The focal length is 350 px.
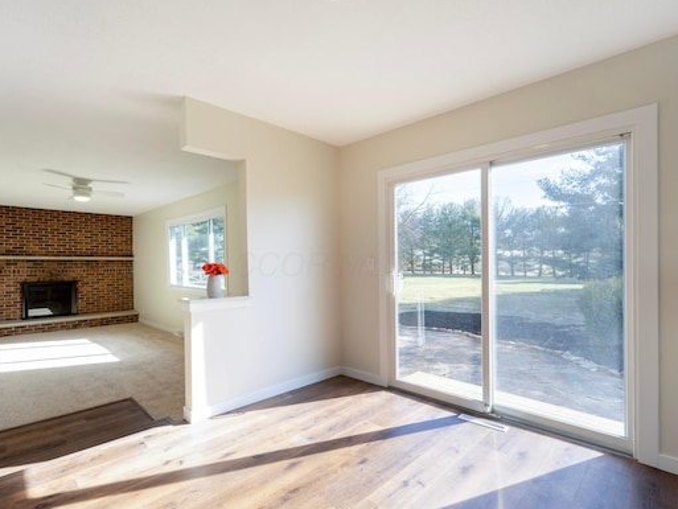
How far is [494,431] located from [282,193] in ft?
8.47

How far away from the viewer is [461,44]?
2117 millimetres

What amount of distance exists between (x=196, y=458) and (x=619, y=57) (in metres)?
3.63

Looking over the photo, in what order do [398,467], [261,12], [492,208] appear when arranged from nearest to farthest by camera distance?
[261,12]
[398,467]
[492,208]

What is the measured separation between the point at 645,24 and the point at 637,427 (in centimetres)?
229

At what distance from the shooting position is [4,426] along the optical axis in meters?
2.67

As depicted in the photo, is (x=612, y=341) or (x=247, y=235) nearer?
(x=612, y=341)

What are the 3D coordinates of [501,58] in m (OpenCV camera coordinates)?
(1.00, -1.22, 2.29)

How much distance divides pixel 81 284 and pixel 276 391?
21.3 feet

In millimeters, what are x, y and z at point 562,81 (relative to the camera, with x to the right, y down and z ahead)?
(1495, -1164, 2502)

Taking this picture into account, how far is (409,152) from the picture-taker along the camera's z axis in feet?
10.8

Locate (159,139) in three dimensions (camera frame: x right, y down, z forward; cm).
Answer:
(-178, -113, 338)

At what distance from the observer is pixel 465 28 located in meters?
1.98

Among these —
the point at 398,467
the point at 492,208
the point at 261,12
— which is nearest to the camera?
the point at 261,12

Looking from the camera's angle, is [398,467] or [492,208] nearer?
[398,467]

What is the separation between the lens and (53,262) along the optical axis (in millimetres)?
6937

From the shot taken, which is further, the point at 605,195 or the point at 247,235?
the point at 247,235

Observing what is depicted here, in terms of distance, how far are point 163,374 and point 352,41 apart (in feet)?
12.8

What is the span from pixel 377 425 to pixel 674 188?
2.36 meters

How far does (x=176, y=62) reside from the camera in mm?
2160

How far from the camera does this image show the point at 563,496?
1867mm

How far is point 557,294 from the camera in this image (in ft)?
8.46

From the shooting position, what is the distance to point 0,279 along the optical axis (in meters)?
6.37
